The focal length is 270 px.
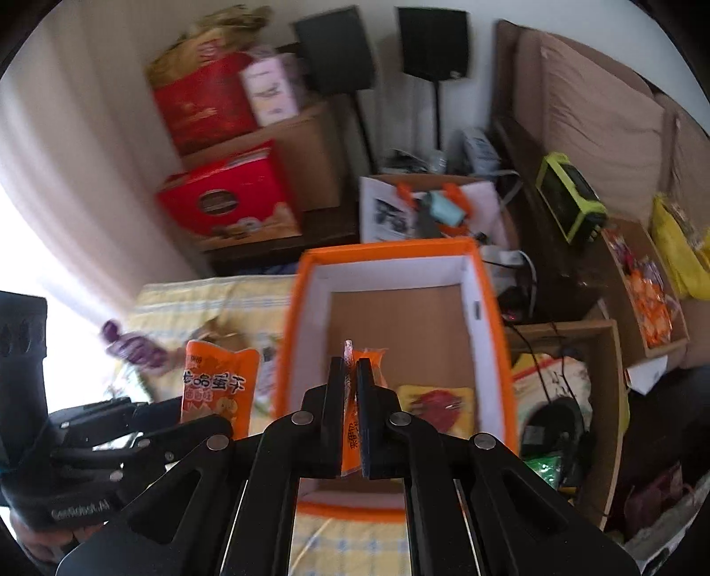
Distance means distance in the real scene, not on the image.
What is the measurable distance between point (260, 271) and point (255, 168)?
331mm

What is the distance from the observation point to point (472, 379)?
251mm

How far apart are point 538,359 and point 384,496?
1.152ft

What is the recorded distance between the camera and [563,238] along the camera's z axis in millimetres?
343

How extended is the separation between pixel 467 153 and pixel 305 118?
21.44 inches

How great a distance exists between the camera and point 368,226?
57.3cm

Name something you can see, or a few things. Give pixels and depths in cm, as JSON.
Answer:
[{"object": "orange box", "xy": [293, 319], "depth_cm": 25.2}, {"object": "cardboard box", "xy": [573, 337], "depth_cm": 33.6}, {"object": "purple pouch", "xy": [133, 348], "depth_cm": 27.2}]

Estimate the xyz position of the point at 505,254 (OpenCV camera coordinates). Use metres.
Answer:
(0.316, -0.081, 0.481)

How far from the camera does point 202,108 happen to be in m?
0.444

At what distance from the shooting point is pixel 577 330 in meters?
0.315

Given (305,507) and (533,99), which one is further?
(533,99)

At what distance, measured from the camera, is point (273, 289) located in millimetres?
360

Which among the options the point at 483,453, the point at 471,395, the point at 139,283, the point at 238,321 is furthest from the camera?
the point at 139,283

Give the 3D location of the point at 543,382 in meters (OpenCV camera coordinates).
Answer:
(0.331, 0.150, 0.358)

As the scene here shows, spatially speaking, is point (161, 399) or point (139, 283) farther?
point (139, 283)

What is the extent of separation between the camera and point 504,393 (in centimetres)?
18.1

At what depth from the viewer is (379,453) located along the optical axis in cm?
6.9

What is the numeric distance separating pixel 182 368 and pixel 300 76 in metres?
0.707
